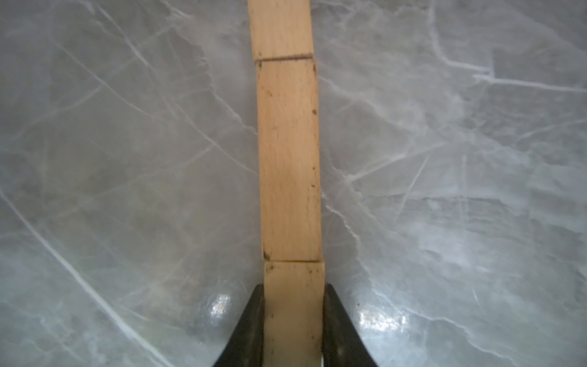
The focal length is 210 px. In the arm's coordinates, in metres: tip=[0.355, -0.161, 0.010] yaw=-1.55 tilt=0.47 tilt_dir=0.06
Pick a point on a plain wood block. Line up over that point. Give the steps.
Plain wood block: at (294, 280)
Where the gripper would land: (292, 297)
Offset right in the picture ≈ 0.001 m
Offset up in the picture ≈ 0.013 m
Picture right, in the arm's axes = (cos(yaw), sin(yaw)) = (cos(-1.55), sin(-1.55)) = (0.021, -1.000)
Picture up, in the arm's axes = (-sin(yaw), cos(yaw)) = (1.000, 0.021)
Move = offset right · picture right + offset up · picture up = 0.001 · (0.021, -1.000) + 0.013 · (1.000, 0.021) = (0.013, -0.001) m
Target = tip + move = (0.355, -0.161) + (0.013, -0.001) = (0.368, -0.162) m
Distance to move = √(0.013² + (-0.001)²) = 0.013 m
Lined up already (within 0.02 m)? 0.013 < 0.02, so yes
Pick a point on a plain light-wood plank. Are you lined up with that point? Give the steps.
Plain light-wood plank: at (280, 19)
Where the gripper would land: (292, 297)
Offset right in the picture ≈ -0.003 m
Offset up in the picture ≈ 0.109 m
Picture right, in the arm's axes = (cos(yaw), sin(yaw)) = (cos(-1.55), sin(-1.55)) = (0.021, -1.000)
Picture up, in the arm's axes = (-sin(yaw), cos(yaw)) = (1.000, 0.021)
Move = offset right · picture right + offset up · picture up = -0.003 · (0.021, -1.000) + 0.109 · (1.000, 0.021) = (0.109, 0.005) m
Target = tip + move = (0.355, -0.161) + (0.109, 0.005) = (0.464, -0.156) m
Distance to move = √(0.109² + 0.005²) = 0.109 m
Lined up (within 0.02 m)? 0.109 ≥ 0.02, so no
